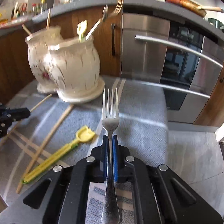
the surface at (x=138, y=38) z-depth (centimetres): 32.5
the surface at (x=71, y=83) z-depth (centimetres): 15.5
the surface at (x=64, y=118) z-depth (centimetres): 17.8
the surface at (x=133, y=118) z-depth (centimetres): 17.5
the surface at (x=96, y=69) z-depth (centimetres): 16.8
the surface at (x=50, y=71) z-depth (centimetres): 15.1
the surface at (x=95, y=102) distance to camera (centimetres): 20.4
